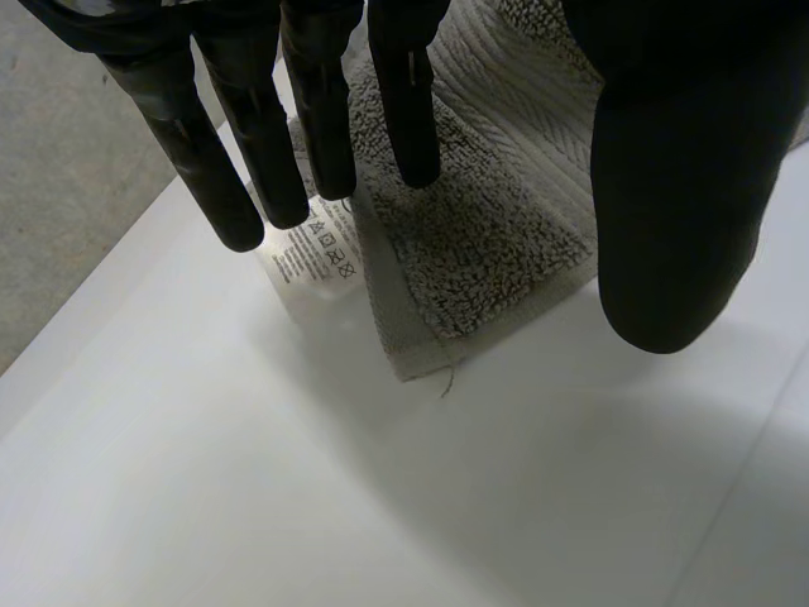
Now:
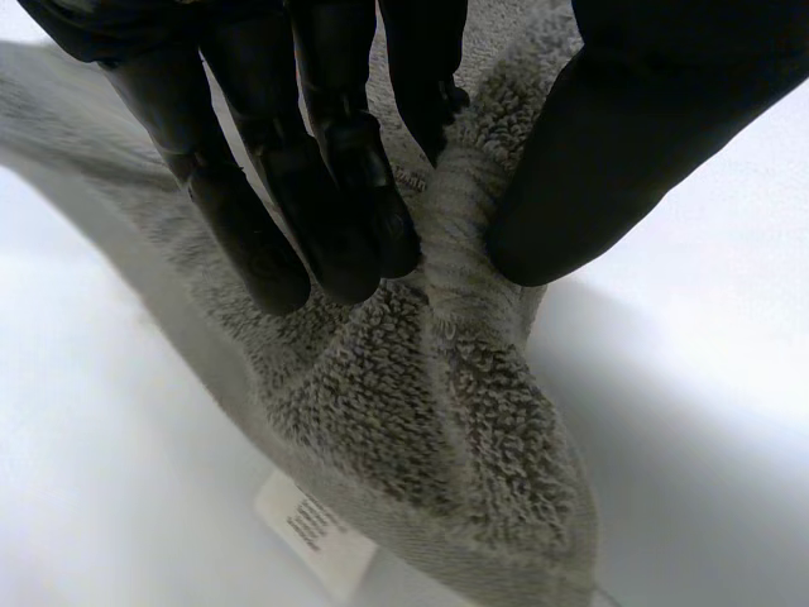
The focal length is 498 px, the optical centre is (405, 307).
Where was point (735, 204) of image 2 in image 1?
out of view
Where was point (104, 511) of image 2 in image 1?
out of view
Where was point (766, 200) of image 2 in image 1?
out of view
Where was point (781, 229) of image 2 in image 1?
out of view
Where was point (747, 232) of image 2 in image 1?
out of view
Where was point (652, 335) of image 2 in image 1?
out of view
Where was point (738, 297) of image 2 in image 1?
out of view
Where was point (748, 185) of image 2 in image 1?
out of view
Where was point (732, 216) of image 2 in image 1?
out of view
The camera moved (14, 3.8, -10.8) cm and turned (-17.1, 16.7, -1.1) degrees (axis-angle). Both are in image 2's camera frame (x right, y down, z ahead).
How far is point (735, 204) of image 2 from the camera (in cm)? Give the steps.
Same point in image 1: out of view, so can't triangulate
Depth ≈ 23.6 cm
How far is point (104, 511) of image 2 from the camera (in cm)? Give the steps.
Same point in image 1: out of view, so can't triangulate
Depth ≈ 27.5 cm
